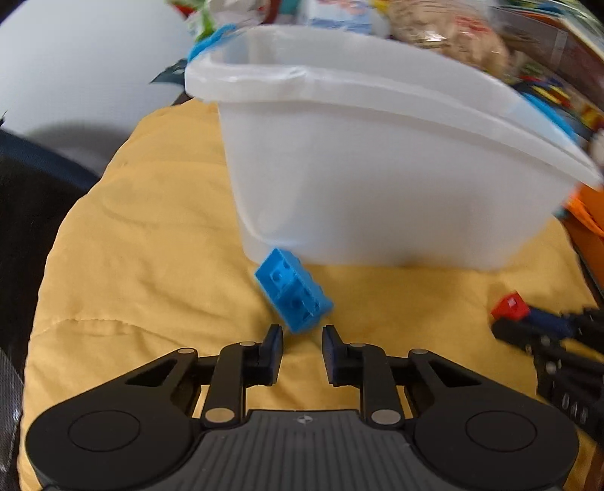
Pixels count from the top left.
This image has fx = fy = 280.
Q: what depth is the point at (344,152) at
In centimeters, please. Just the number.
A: 11.5
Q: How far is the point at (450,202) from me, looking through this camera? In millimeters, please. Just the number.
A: 142
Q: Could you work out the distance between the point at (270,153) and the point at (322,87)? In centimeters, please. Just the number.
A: 4.1
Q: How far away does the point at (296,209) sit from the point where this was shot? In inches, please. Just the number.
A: 5.8
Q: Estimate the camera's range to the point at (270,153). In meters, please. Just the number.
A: 0.117
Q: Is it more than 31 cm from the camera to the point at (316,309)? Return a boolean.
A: false
